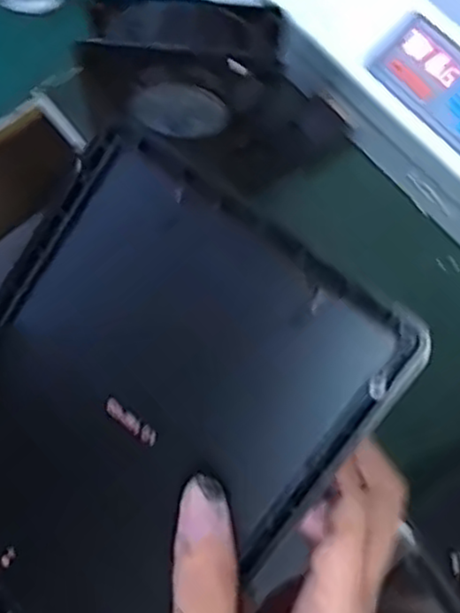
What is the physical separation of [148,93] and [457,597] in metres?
0.329

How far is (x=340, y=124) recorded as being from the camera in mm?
486

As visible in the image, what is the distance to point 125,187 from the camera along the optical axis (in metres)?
0.216

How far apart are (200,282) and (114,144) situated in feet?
0.168

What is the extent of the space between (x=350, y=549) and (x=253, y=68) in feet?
0.869

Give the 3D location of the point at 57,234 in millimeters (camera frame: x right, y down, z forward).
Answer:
(-56, -23, 222)

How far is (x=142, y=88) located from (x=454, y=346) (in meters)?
0.247

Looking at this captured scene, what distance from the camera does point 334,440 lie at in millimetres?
215

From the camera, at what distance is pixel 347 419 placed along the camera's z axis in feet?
0.701

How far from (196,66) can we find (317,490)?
27.0cm

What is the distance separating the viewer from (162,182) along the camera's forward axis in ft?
0.702

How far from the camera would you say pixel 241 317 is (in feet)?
0.732

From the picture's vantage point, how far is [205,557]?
0.214 metres

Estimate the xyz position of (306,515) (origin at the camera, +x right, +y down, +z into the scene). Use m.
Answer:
(0.022, 0.061, 0.222)

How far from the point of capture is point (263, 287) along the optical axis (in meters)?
0.218

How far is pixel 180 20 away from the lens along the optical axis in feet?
1.276

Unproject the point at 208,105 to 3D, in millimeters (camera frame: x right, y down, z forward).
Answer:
(-14, -126, 428)
